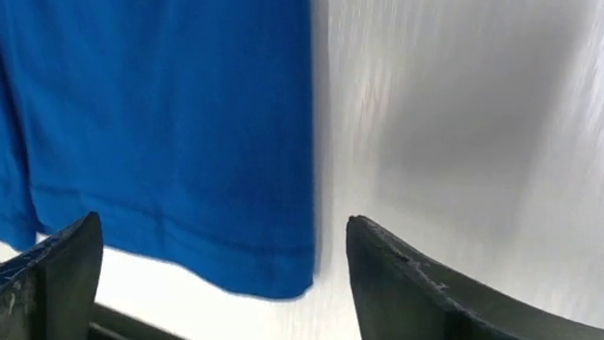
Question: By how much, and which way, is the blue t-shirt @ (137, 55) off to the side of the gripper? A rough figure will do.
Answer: About 0.03 m to the left.

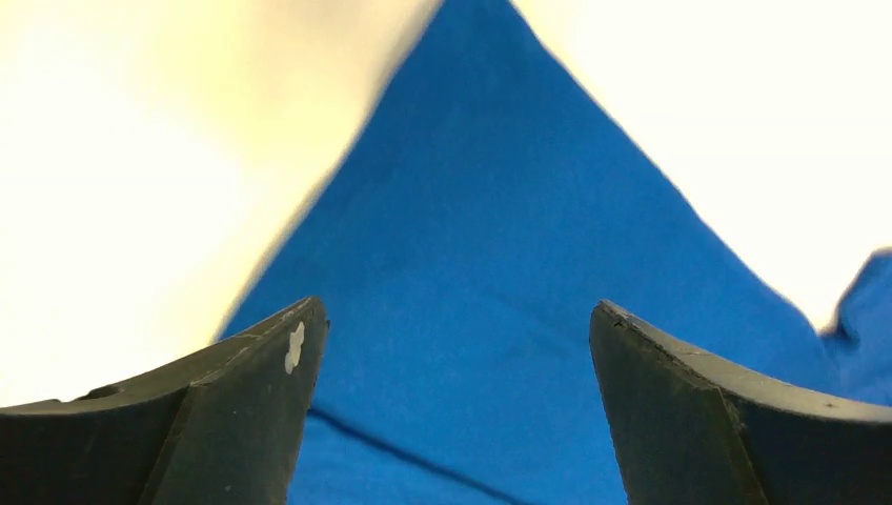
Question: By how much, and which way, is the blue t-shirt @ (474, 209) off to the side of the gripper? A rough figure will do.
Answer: About 0.01 m to the right.

